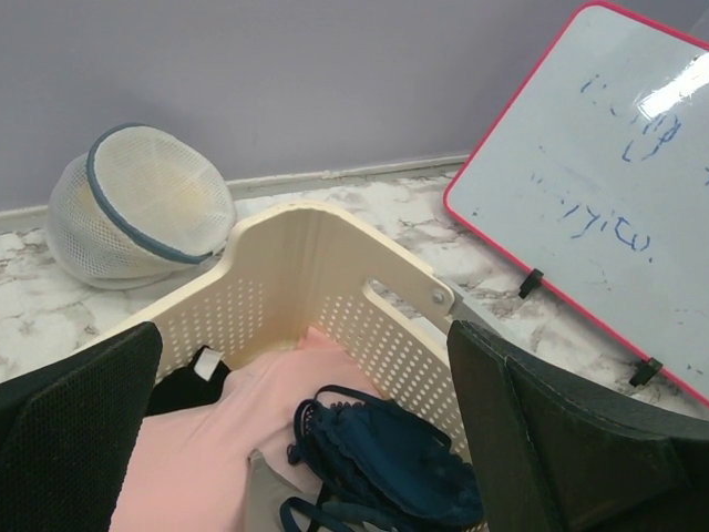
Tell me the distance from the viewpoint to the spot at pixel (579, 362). Its depth is about 562 millimetres.
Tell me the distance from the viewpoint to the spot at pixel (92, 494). Its depth is about 99 millimetres.
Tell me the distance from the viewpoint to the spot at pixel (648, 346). Its depth is about 545 millimetres.
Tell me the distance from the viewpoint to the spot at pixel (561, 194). Its depth is about 590 millimetres.
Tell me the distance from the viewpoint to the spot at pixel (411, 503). Its depth is about 313 millimetres.
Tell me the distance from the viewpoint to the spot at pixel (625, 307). Its depth is about 556 millimetres.
